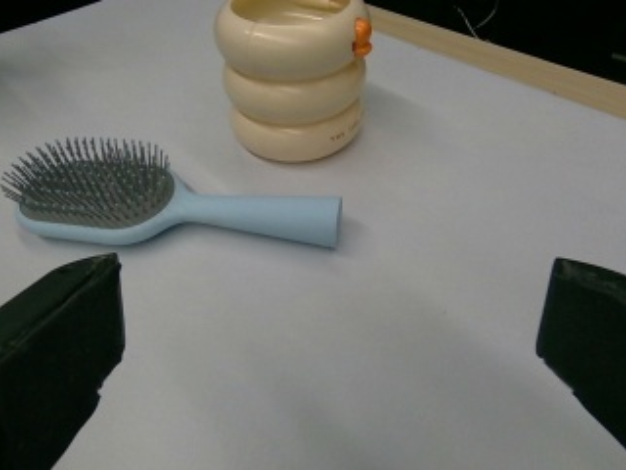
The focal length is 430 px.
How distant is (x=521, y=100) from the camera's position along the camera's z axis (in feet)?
1.198

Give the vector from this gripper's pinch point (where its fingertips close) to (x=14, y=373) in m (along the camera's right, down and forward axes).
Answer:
(-0.043, 0.013, -0.057)

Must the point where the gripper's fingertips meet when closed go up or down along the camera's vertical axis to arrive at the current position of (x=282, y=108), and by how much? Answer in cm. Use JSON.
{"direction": "up", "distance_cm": 8.9}

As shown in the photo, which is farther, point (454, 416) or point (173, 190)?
point (173, 190)

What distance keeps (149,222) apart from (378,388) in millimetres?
166

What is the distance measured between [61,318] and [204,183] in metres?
0.250

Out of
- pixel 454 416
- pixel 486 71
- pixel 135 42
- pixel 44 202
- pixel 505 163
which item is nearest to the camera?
pixel 454 416

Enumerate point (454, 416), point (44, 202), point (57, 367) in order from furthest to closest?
1. point (44, 202)
2. point (454, 416)
3. point (57, 367)

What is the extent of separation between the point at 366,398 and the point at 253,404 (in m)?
0.054

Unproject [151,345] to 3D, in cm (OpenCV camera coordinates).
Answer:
(-8.7, 5.9, 22.3)

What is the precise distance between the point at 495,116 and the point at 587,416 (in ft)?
0.776

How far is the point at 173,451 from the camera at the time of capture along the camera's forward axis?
188mm

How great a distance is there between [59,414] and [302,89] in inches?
9.55

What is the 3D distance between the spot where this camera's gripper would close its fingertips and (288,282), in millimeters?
137

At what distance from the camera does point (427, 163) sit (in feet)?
1.030

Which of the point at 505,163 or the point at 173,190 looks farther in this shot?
the point at 505,163

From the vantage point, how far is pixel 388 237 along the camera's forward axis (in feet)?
0.877

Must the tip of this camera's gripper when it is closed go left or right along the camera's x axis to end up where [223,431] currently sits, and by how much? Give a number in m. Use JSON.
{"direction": "left", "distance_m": 0.043}

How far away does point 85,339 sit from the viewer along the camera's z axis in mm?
71

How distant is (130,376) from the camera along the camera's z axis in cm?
21.2

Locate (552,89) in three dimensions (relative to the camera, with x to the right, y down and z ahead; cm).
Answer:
(22.2, -13.6, 40.8)

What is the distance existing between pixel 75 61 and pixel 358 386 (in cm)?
45.6

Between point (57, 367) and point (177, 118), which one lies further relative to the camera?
point (177, 118)

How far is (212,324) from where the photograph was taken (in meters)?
0.231

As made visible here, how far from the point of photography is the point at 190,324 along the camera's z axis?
0.231 m

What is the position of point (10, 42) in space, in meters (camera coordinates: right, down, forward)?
(-0.367, -0.234, 0.491)

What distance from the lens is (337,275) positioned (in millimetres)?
250
